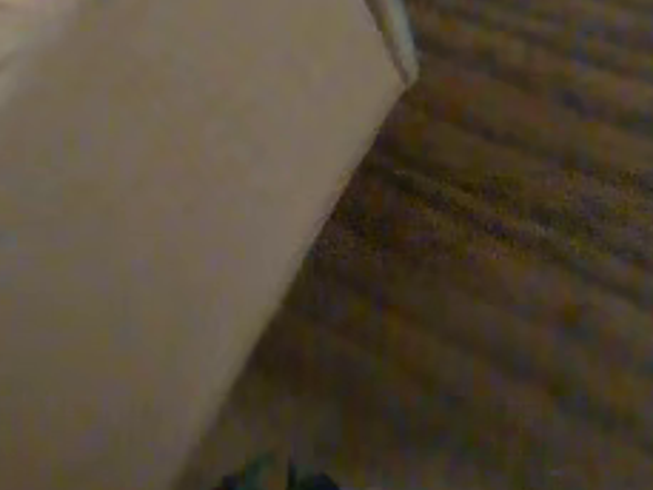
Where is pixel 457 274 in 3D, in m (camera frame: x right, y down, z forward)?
(0.015, 0.003, 0.108)

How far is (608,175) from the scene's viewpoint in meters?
0.10

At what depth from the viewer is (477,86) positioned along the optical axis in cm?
10.3

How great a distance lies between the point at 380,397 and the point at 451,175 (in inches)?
1.16

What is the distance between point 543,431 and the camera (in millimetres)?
105

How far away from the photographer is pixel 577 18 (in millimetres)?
95

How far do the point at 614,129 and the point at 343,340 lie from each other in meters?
0.04

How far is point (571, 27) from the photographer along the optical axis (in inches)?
3.78

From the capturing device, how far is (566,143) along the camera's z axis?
9.8 centimetres

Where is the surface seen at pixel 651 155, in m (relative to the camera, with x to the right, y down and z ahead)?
(0.032, -0.009, 0.094)

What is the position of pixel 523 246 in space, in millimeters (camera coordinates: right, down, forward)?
(21, 0, 103)

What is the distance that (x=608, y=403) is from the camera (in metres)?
0.10

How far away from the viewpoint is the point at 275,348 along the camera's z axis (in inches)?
4.92

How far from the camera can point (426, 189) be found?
10.8 cm

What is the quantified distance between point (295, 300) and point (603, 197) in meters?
0.04
